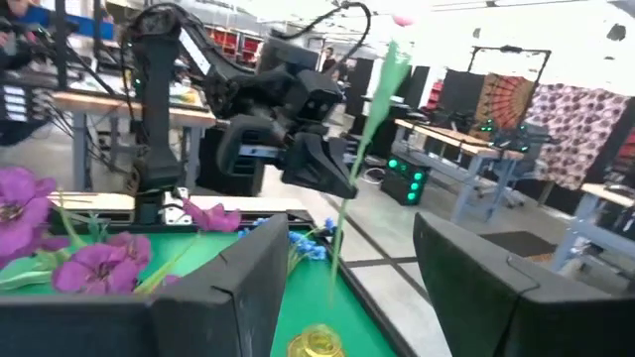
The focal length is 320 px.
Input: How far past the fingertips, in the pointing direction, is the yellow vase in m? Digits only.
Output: 0.182
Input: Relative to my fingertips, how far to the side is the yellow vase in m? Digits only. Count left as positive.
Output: 0.009
